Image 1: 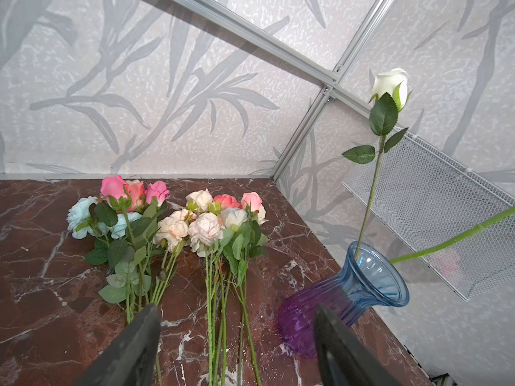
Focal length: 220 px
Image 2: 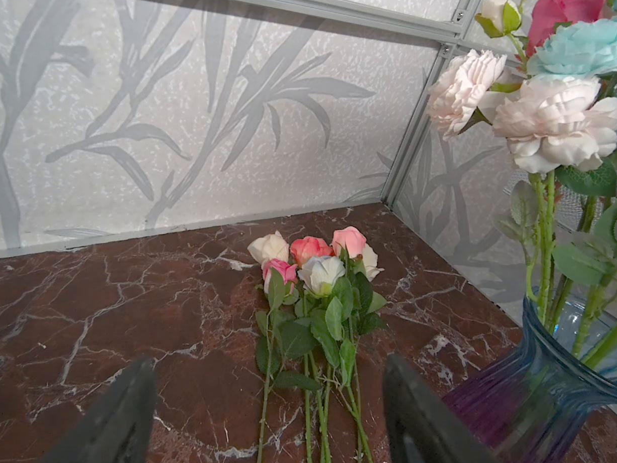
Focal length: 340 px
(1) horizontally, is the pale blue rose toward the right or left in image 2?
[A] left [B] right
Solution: B
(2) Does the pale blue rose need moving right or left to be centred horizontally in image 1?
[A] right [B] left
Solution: A
